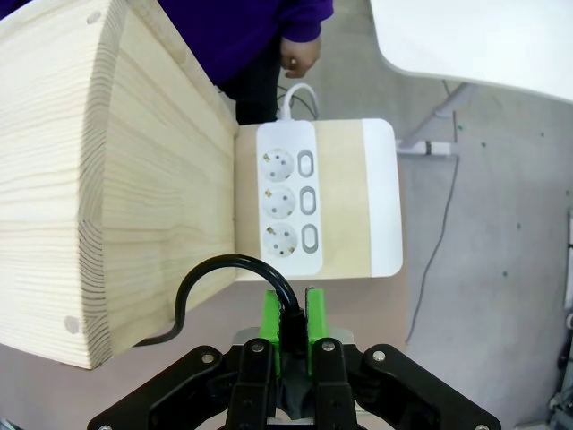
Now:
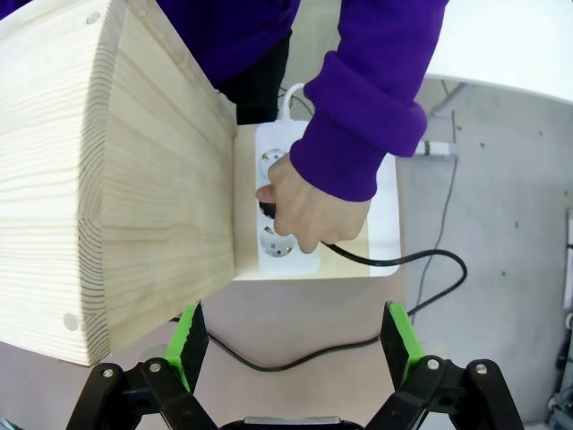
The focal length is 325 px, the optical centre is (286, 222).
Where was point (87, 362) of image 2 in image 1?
[88, 365]
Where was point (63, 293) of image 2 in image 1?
[63, 296]
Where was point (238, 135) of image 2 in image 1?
[239, 135]
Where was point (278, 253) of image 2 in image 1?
[281, 253]
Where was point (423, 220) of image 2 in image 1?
[425, 220]
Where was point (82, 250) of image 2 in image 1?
[83, 252]
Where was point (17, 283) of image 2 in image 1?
[17, 285]
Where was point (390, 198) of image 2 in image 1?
[392, 198]
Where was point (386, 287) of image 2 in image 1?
[388, 288]
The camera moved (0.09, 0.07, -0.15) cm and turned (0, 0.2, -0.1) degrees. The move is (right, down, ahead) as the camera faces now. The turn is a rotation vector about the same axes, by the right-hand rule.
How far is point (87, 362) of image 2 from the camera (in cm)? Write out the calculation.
In image 1: (88, 365)
Lens distortion: too large to triangulate
Estimated depth ≈ 11.0 cm
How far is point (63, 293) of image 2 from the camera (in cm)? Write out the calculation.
In image 1: (63, 296)
Lens distortion: too large to triangulate
Estimated depth ≈ 11.1 cm
